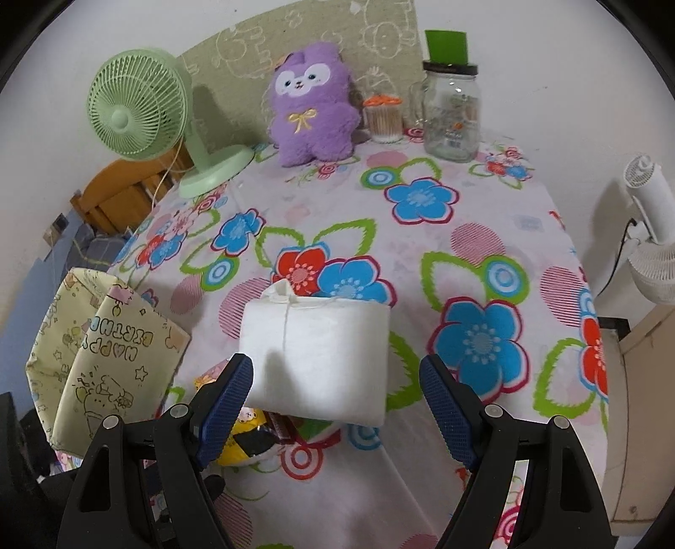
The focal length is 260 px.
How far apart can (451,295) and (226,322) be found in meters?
0.19

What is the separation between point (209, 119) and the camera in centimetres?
44.7

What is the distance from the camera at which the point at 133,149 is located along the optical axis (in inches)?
11.05

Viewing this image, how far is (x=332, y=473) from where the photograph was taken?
0.13m

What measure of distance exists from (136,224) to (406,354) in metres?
1.08

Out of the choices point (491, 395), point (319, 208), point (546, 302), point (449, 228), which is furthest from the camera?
point (319, 208)

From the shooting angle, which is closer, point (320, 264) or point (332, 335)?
point (332, 335)

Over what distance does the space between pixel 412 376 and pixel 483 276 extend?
10.4cm

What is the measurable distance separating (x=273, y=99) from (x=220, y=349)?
372mm

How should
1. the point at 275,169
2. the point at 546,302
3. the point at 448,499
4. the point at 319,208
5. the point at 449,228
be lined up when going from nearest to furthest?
the point at 448,499, the point at 546,302, the point at 449,228, the point at 319,208, the point at 275,169

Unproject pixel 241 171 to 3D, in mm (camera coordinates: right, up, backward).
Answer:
(-171, 213, -416)

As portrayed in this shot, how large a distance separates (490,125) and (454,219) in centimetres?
29.5

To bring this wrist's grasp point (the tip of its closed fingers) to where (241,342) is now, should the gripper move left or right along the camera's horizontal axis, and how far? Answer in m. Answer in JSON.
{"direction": "left", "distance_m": 0.057}

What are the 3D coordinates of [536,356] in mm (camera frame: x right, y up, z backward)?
(147, -49, -143)

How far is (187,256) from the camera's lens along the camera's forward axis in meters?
0.30

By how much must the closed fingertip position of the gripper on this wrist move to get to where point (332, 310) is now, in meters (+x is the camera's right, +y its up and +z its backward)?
(-0.003, 0.025, -0.013)

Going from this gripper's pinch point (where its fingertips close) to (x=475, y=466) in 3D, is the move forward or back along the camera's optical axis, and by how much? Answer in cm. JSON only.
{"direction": "back", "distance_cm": 7.4}

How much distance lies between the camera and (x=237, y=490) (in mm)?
133

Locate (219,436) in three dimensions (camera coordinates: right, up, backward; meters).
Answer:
(-0.040, -0.050, -0.072)

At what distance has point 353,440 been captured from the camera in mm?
145

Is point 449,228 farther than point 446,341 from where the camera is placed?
Yes

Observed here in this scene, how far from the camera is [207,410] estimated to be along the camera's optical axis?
7.2 cm

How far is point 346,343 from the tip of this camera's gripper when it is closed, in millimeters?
10

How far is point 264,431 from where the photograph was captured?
0.14 m

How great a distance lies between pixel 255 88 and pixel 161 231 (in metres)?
0.33

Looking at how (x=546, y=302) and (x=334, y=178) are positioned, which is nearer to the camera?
(x=546, y=302)

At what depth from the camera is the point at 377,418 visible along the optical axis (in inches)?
4.76
